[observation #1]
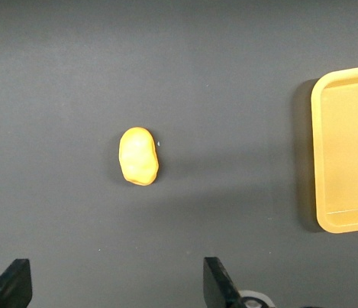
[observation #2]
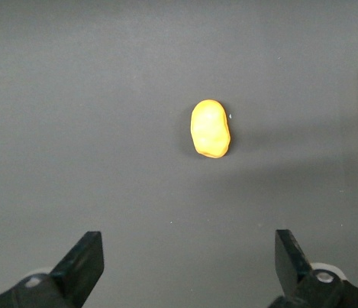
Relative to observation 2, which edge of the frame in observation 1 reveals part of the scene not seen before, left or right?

Right.

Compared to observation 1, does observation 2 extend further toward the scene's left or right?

Left.

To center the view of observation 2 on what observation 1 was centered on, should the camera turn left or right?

Right.

